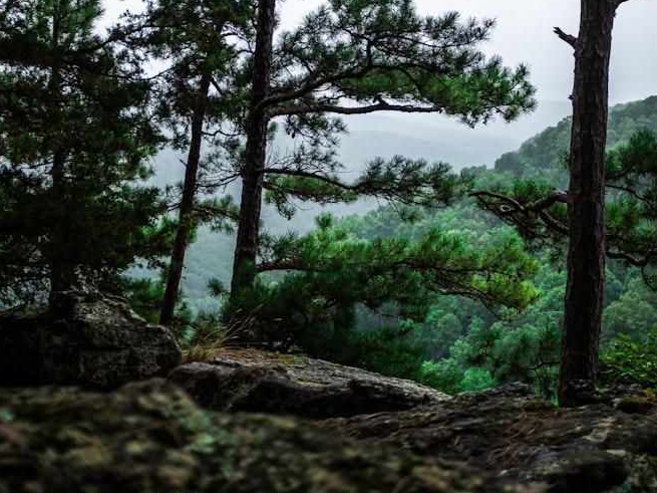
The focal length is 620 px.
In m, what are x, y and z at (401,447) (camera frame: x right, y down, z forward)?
(0.27, 0.73, 2.27)

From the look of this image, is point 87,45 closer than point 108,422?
No

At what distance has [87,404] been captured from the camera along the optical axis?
1.22m

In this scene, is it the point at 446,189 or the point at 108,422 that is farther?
the point at 446,189

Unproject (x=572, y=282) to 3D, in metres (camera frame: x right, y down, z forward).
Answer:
(2.03, 0.30, 5.14)

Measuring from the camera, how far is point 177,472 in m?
1.07

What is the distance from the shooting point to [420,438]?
7.72 feet

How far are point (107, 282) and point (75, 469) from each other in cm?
728

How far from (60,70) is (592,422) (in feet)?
18.2

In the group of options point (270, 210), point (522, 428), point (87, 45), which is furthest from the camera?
point (270, 210)

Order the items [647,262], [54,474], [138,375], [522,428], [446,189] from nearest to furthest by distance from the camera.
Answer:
[54,474] < [522,428] < [138,375] < [647,262] < [446,189]

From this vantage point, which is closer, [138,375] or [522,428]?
[522,428]

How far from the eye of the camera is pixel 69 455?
3.47 feet

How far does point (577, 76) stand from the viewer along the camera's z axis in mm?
5280

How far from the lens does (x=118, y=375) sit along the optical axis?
4.48 meters

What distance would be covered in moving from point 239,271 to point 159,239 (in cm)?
196

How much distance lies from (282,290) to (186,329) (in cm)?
476

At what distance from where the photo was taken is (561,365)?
5.34 metres

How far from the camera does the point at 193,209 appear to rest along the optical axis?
37.0 feet

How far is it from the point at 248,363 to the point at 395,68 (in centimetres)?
479

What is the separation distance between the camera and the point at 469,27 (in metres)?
7.52

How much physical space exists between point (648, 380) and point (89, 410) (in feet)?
12.5

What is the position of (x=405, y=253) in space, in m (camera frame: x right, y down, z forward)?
(1.11, 0.10, 8.92)
